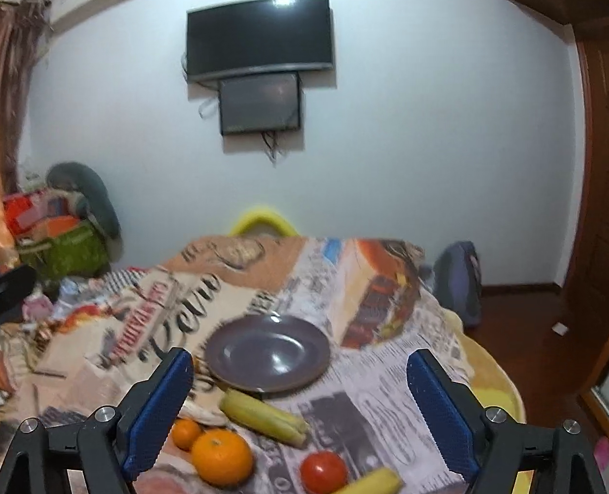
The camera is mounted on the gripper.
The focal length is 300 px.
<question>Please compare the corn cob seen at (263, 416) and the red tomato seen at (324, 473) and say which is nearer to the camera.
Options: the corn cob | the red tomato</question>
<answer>the red tomato</answer>
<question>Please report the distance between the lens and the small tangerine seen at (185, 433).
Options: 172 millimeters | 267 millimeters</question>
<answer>267 millimeters</answer>
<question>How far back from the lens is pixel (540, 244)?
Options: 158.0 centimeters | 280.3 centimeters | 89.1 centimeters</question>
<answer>158.0 centimeters</answer>
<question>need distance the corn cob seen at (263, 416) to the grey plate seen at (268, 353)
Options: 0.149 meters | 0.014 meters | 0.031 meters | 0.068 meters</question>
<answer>0.149 meters</answer>
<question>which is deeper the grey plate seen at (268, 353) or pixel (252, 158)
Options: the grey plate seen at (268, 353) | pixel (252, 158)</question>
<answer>pixel (252, 158)</answer>
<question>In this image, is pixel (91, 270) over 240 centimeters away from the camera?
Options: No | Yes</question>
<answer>No</answer>
